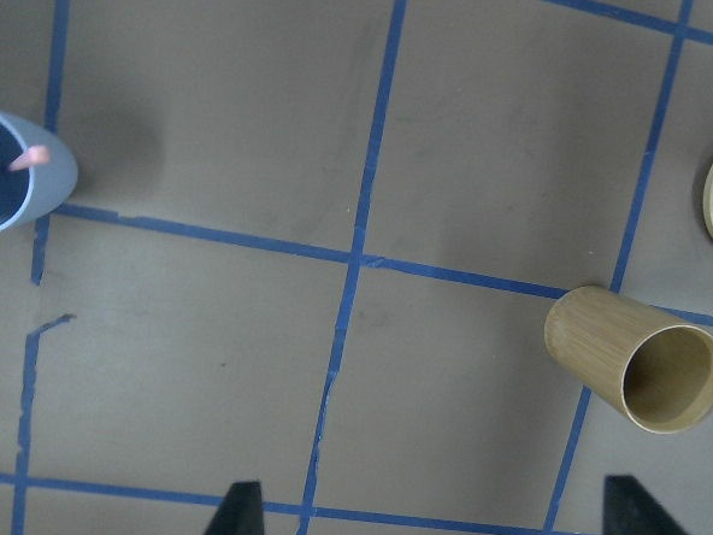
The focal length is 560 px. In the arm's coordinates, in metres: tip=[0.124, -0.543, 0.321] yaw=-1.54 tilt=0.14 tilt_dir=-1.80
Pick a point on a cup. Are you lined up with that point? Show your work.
Cup: at (654, 365)
Where the gripper would land: (351, 301)
Offset right in the image: about 0.236 m
Offset up in the image: about -0.050 m
Image right, in the arm's axes = (cos(yaw), sin(yaw)) = (cos(-1.54), sin(-1.54)) = (0.031, -1.000)
Image up, in the arm's axes = (-sin(yaw), cos(yaw)) = (1.000, 0.031)
Move = offset right * image right + offset up * image up = 0.236 * (0.031, -1.000) + (-0.050) * (1.000, 0.031) = (-0.043, -0.238) m
Goal = tip + move = (0.124, -0.543) + (-0.043, -0.238) = (0.081, -0.781) m
Distance to move = sqrt((-0.043)^2 + (-0.238)^2) = 0.242 m
Lined up (within 0.02 m)? 0.242 >= 0.02, so no
